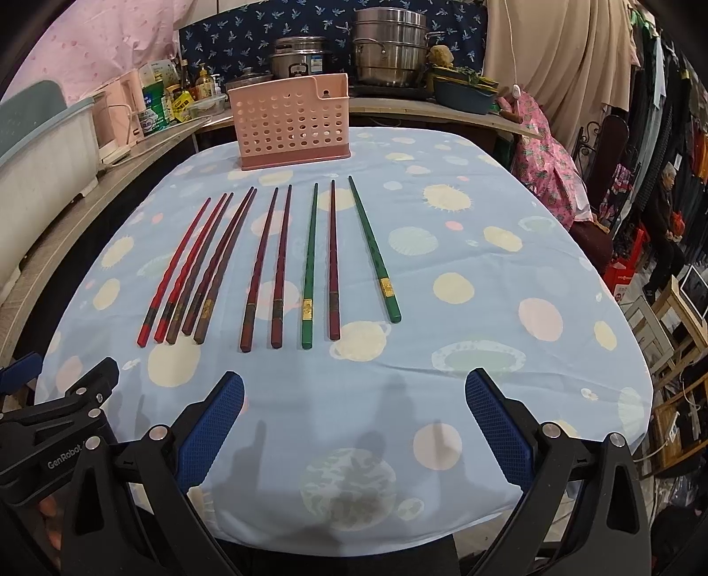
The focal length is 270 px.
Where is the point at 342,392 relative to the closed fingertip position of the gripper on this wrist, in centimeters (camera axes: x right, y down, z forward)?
(-0.9, 2.2, 3.5)

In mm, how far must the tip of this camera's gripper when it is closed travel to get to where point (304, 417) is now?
54

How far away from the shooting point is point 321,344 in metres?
0.19

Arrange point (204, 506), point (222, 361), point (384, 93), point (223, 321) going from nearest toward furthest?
1. point (204, 506)
2. point (222, 361)
3. point (223, 321)
4. point (384, 93)

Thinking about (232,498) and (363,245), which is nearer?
(232,498)

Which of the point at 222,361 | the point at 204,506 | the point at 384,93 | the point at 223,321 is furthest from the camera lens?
the point at 384,93

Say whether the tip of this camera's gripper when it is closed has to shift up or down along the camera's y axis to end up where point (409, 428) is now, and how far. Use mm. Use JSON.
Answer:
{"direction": "down", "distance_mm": 41}

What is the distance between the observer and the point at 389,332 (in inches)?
7.65

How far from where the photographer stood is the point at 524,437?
0.208 feet

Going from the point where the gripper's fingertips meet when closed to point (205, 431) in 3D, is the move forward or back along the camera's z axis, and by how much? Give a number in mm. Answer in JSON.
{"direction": "back", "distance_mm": 56}

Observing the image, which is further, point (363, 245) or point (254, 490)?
point (363, 245)

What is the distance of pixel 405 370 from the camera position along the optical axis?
0.17 m

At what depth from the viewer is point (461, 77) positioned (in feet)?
1.98

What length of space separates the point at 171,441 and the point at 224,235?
0.26m

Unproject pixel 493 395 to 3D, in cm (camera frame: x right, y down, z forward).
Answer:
(5.0, 3.6, 8.7)

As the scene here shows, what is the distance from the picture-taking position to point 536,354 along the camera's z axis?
0.574ft

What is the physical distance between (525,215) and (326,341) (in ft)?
1.00

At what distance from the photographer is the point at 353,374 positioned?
173mm

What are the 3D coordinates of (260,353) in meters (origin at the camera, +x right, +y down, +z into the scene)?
(-0.067, 0.039, 0.183)

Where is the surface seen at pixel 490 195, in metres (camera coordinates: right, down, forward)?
(0.189, -0.144, 0.333)

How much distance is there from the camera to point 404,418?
152mm

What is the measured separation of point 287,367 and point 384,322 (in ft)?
0.25

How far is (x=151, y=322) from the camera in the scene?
0.647ft

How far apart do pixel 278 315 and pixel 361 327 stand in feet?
0.20

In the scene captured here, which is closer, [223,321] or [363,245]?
[223,321]

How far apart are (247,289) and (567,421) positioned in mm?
275

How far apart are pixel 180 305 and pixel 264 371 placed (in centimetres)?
10.8
